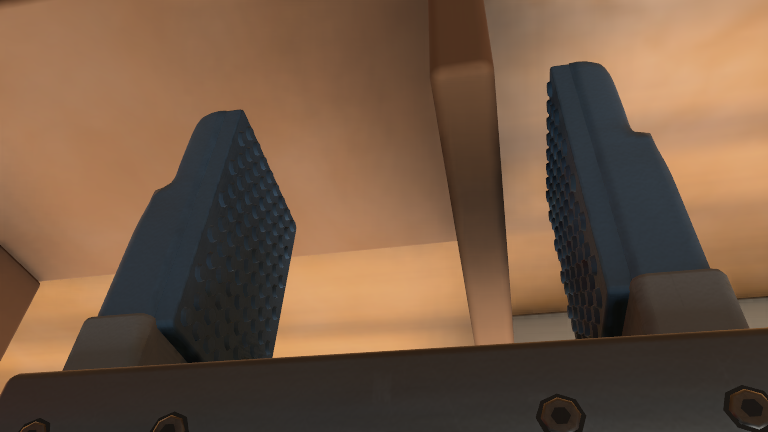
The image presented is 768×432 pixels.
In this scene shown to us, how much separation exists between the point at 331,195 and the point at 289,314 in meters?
0.089

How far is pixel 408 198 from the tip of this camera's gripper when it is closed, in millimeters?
63

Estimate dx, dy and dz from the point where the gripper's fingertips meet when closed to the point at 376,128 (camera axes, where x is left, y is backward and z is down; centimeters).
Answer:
(0.7, -4.1, -1.2)

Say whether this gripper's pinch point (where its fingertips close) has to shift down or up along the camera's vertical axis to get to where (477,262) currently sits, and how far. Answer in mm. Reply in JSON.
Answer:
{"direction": "down", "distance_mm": 23}

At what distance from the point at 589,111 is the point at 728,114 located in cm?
10.0

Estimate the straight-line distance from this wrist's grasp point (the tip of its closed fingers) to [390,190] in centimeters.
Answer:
6.0

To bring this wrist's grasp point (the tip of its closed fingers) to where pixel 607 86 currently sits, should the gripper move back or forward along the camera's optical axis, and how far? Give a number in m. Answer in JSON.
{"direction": "back", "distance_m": 0.027}

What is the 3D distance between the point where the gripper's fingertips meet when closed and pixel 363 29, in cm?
4.0

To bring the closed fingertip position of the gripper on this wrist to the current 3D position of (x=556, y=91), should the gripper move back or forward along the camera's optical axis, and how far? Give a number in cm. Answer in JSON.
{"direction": "back", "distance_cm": 2.4}

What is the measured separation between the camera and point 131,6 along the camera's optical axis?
146 mm

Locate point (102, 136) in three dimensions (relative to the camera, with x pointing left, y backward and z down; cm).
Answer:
(8.5, -17.8, -2.4)

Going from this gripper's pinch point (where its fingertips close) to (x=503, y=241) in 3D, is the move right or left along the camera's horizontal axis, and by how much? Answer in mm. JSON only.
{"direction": "right", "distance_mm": 20}

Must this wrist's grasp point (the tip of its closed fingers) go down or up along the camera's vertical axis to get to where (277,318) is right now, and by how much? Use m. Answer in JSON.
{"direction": "down", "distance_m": 0.035}

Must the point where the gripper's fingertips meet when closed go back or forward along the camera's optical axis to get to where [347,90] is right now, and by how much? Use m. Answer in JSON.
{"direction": "forward", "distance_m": 0.032}

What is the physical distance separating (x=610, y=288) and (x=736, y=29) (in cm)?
11.4

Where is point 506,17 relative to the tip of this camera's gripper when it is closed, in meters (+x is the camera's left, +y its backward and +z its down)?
(-0.027, -0.023, -0.038)

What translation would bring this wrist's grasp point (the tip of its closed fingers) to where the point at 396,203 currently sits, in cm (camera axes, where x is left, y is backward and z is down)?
(0.1, -6.4, 0.9)

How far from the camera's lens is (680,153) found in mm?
185

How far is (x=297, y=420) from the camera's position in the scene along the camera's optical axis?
2.57 inches

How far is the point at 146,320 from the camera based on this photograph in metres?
0.087
